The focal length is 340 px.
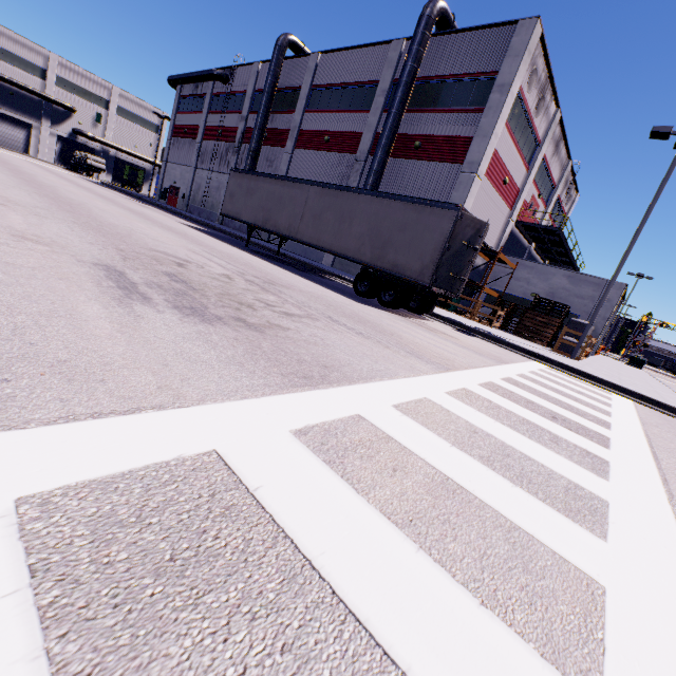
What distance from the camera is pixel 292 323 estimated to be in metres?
5.41

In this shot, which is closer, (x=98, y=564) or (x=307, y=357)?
(x=98, y=564)

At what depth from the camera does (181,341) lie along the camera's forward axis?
325cm

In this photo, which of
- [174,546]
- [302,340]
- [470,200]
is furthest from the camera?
[470,200]

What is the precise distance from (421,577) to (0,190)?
12558 millimetres

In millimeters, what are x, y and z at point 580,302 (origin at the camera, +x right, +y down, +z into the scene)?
(15745, -2298, 21953)

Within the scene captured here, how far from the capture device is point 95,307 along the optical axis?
132 inches

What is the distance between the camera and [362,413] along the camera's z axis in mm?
3053

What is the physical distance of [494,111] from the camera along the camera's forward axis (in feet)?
58.4

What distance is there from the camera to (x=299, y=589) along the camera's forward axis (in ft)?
4.31

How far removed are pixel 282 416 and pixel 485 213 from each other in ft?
75.7

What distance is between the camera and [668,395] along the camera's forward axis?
13.8m

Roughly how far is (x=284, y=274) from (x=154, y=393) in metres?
10.3

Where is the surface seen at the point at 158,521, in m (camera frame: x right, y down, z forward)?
(-0.74, 0.76, 1.39)

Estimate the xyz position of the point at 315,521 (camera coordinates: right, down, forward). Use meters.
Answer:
(-0.11, 0.91, 1.67)

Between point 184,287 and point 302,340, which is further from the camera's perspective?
point 184,287

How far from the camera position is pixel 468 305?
25.9 metres

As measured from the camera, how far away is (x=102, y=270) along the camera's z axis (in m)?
4.70

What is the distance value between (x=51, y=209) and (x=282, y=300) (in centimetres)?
665

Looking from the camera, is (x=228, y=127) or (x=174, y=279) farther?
(x=228, y=127)

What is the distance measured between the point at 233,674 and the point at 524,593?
1.43 metres

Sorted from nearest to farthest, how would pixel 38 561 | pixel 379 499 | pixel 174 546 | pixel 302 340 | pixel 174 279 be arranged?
pixel 38 561
pixel 174 546
pixel 379 499
pixel 302 340
pixel 174 279

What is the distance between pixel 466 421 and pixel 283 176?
1663cm
